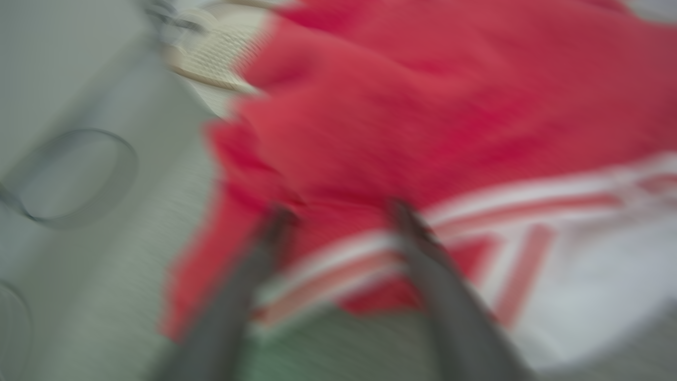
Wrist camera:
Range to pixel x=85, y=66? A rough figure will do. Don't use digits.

Five hundred forty-one millimetres

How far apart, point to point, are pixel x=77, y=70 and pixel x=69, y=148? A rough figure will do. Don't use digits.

One hundred eighty-four millimetres

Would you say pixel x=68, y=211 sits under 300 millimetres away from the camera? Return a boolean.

False

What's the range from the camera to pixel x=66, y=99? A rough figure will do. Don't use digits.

Five hundred twenty-seven millimetres

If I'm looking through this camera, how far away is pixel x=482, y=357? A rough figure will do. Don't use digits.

Fifty-three millimetres

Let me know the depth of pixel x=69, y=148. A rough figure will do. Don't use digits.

Four hundred eighty-four millimetres

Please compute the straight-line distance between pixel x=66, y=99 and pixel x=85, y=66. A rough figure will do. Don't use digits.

Eighty-three millimetres

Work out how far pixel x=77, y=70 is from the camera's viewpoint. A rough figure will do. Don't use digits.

Five hundred twenty-nine millimetres

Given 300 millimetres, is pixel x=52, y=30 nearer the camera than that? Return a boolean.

False

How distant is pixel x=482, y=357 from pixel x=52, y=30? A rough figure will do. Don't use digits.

Seven hundred seventy-six millimetres

